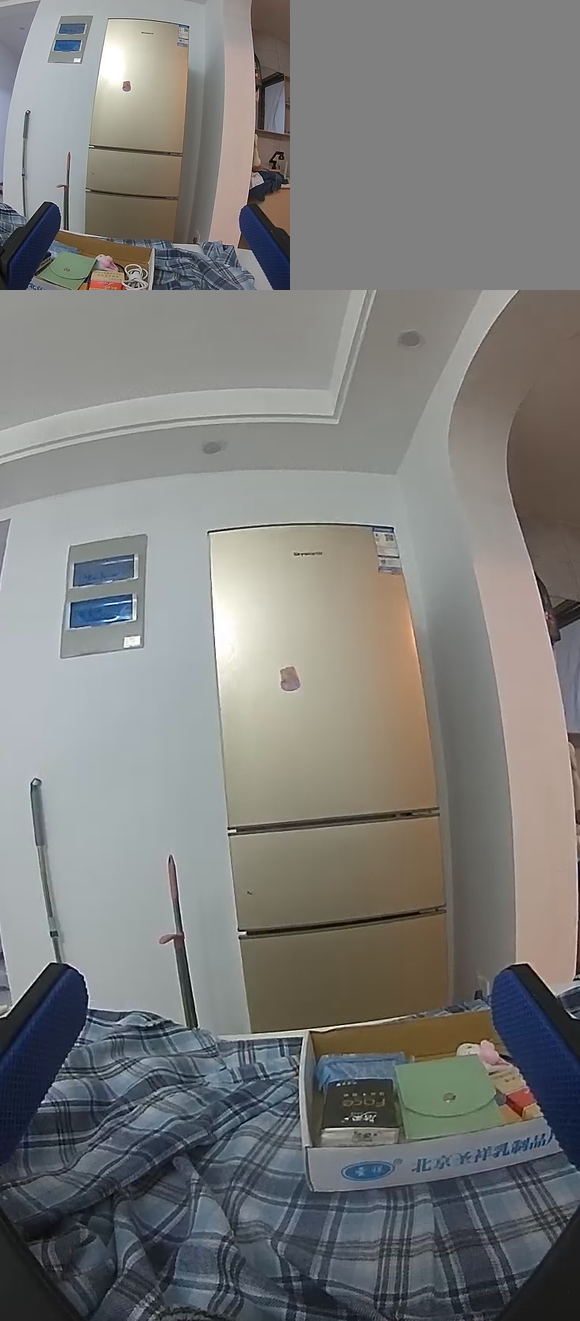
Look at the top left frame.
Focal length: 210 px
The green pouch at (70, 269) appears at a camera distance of 30 cm.
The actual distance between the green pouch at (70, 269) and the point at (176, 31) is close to 132 cm.
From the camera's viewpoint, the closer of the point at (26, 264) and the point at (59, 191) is the point at (26, 264).
